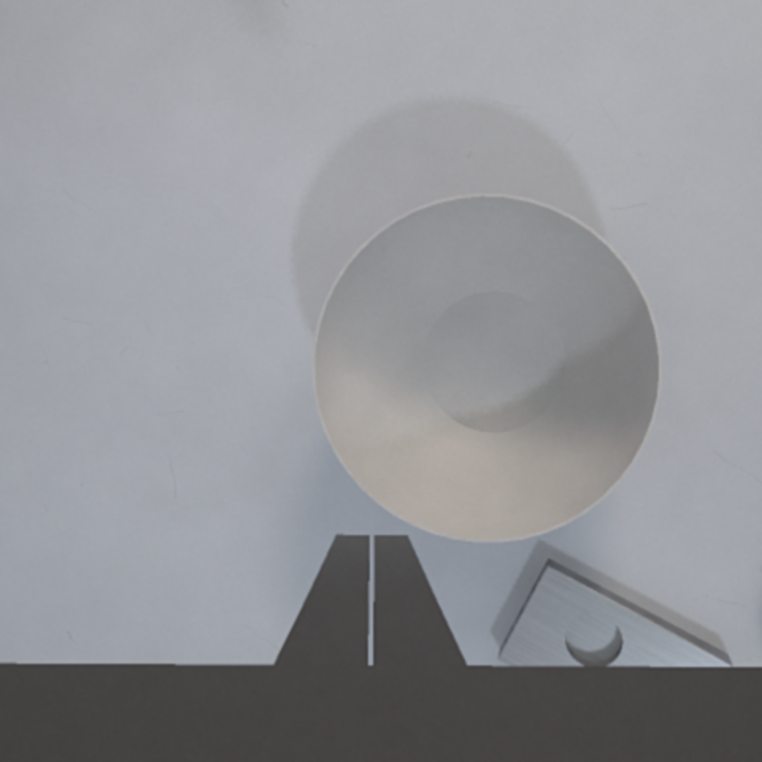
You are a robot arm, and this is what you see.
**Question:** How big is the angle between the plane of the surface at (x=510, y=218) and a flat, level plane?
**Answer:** 64 deg

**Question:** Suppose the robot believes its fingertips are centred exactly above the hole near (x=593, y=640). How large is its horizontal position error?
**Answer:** 9.5 cm

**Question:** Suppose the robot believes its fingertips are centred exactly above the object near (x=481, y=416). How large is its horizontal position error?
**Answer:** 2.8 cm

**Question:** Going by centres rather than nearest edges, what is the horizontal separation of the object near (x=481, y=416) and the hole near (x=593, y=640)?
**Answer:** 11.6 cm

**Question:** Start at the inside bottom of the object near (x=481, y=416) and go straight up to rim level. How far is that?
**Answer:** 4.8 cm

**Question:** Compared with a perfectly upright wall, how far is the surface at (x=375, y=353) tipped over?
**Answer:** 44 deg

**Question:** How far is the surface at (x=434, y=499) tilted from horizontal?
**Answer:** 62 deg

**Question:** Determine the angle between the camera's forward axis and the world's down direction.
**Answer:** 14 deg

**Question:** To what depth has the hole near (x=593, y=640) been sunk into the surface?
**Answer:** 0.6 cm

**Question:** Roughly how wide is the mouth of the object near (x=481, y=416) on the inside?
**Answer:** 12.0 cm

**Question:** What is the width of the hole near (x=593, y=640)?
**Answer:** 2.2 cm

